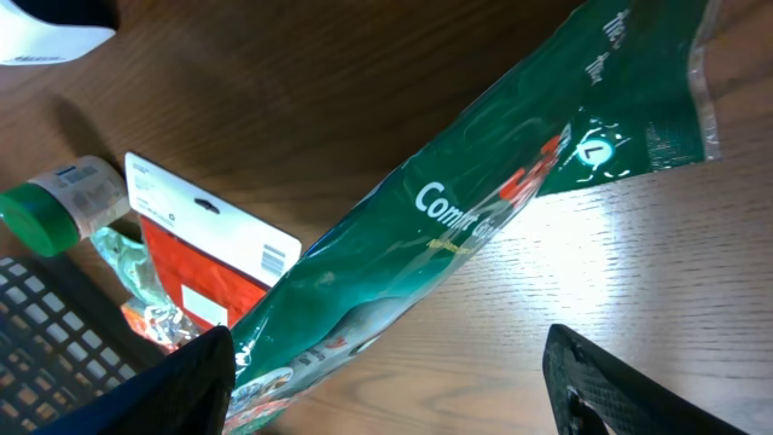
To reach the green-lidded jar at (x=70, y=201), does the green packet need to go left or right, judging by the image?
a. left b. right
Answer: a
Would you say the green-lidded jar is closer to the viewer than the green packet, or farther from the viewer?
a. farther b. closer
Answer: a
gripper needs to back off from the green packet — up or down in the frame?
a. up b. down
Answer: b
